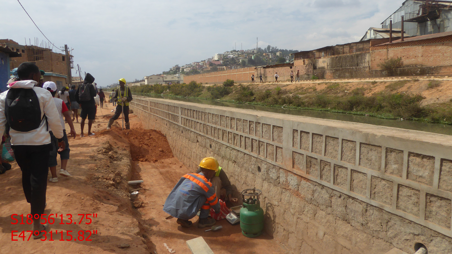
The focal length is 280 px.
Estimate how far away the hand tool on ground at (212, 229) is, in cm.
511.3
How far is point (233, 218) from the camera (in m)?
5.34
